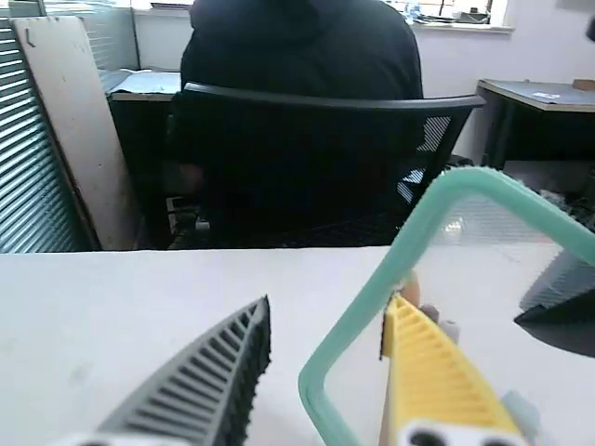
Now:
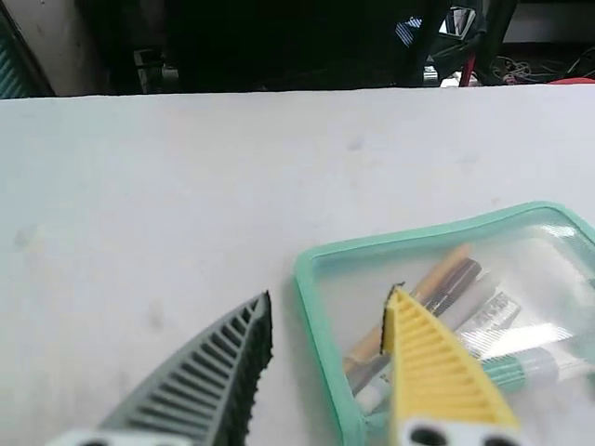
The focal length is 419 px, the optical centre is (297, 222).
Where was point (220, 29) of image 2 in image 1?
[250, 193]
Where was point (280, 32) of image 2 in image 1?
[298, 195]
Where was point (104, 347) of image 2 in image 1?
out of view
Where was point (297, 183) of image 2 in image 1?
[312, 327]
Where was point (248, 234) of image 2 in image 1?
[269, 372]
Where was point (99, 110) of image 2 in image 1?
[149, 261]
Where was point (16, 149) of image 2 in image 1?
[80, 294]
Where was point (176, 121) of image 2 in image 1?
[212, 271]
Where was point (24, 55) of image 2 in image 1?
[78, 205]
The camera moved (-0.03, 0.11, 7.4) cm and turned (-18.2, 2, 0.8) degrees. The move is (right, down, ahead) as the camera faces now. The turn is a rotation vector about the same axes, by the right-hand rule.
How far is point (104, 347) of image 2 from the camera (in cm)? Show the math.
Match in image 1: out of view, so can't triangulate
Depth by eye ≈ 24.4 cm
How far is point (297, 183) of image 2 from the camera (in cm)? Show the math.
Match in image 1: (312, 327)
Lens distortion: small
Corrected for the turn = (312, 327) rotated by (18.2, -2, -0.8) degrees = (298, 192)
Shift in y = 192 - 183 = 9 px, too small to triangulate
Depth by eye ≈ 34.2 cm
